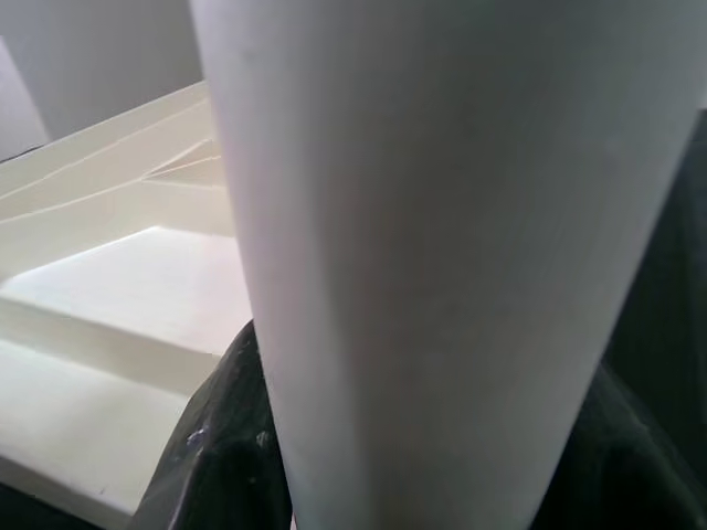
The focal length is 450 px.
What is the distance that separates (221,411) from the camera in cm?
6.0

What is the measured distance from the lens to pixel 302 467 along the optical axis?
0.061 meters

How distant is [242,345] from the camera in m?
0.070

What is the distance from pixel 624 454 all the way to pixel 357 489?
0.112ft

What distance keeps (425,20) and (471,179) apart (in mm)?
17

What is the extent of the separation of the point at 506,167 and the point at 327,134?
21 mm

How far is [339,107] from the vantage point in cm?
4.9

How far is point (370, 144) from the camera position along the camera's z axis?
0.161 ft

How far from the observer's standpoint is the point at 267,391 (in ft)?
0.207

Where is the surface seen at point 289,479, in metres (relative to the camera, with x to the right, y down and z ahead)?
(-0.009, 0.031, 0.063)

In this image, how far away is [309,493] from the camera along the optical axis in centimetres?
6.2

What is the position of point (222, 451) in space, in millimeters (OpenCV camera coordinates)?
(-16, 24, 57)

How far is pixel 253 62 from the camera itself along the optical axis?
0.054 m

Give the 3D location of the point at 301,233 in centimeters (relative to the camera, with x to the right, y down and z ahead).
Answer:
(-0.7, -0.3, 5.7)

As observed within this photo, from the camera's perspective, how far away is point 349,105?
0.159 ft
